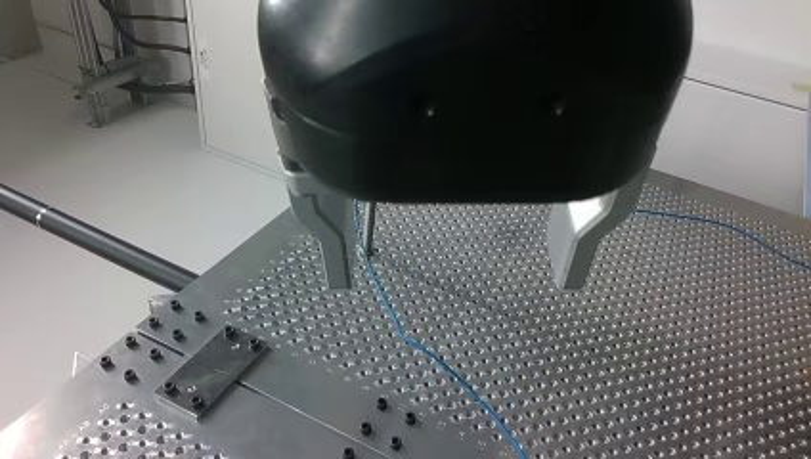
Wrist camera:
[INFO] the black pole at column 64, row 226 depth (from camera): 73.0 cm.
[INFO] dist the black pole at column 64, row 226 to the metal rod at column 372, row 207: 39.1 cm.
